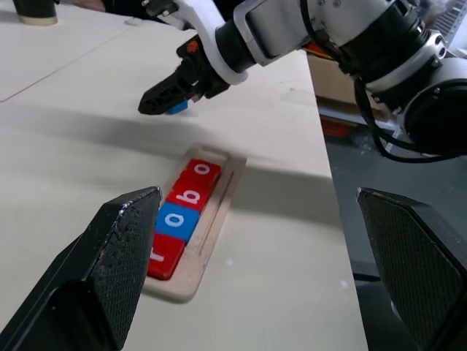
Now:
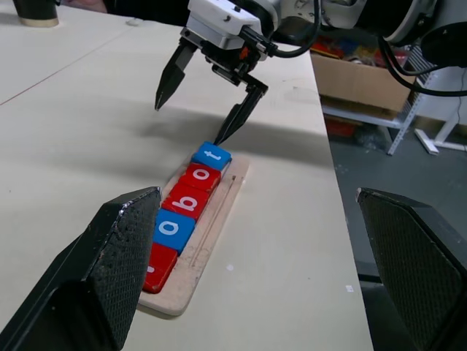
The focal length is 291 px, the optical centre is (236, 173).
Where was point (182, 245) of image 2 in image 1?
[188, 235]
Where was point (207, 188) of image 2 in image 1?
[209, 182]
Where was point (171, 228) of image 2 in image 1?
[177, 220]
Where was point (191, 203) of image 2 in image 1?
[194, 196]
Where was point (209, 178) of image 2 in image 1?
[209, 173]
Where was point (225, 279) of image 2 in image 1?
[229, 268]
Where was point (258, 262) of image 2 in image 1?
[259, 253]
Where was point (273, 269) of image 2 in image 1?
[273, 259]
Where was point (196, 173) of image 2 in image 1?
[197, 168]
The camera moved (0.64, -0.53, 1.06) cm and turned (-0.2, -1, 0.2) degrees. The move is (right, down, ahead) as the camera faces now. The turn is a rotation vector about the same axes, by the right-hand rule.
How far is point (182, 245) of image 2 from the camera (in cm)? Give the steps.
Match in image 1: (188, 235)
Lens distortion: small
With the camera's turn undone = (188, 235) rotated by (0.2, 1, -0.2) degrees = (193, 234)
Shift in x = 193 - 182 = 11 px
Pixels from centre = 193 - 236 = -43 px
Depth = (focal length * move right - pixels from centre * move ahead) / shift = (291 * 0.64 - (-43) * 1.06) / 11 = (186.24 - (-45.58)) / 11 = 231.82 / 11 = 21.1 cm
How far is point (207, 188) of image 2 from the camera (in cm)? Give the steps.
Match in image 1: (209, 182)
Lens distortion: small
With the camera's turn undone = (209, 182) rotated by (0.2, 1, -0.2) degrees = (214, 181)
Shift in x = 214 - 207 = 7 px, too small to triangulate
Depth: about 26.4 cm
